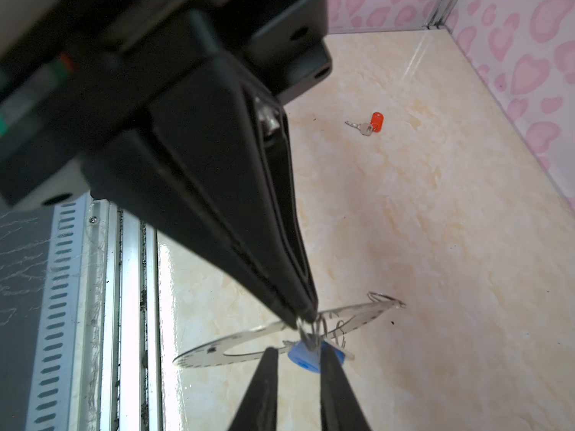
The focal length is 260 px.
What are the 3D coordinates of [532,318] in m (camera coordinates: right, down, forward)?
(0.364, 0.143, 0.366)

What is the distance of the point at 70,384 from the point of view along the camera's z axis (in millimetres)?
300

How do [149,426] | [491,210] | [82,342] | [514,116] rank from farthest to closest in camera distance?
[514,116] > [491,210] > [82,342] > [149,426]

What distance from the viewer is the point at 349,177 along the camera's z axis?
0.438 meters

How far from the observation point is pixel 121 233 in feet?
1.236

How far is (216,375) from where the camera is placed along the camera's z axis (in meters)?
0.314

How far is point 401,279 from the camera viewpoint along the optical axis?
1.232 feet

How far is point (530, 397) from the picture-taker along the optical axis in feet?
1.067

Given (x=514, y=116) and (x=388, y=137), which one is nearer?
(x=388, y=137)

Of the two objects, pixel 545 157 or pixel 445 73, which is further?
pixel 445 73

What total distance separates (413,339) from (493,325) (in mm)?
126

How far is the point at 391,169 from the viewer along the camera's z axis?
45.3cm

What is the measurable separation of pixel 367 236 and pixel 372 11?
59.2 cm

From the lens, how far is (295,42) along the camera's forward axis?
0.277ft

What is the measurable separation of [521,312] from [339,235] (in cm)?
29.0

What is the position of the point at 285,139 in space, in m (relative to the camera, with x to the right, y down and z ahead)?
(0.000, -0.029, 0.104)

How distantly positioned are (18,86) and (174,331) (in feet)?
1.061

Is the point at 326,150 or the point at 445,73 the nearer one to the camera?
the point at 326,150

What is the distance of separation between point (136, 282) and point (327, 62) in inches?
14.15

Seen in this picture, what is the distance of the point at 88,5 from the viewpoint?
0.055 m

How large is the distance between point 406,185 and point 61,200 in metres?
0.458

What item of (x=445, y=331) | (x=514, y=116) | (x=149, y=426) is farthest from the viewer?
(x=514, y=116)

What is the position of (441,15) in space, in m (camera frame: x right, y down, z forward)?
(0.413, -0.501, 0.665)
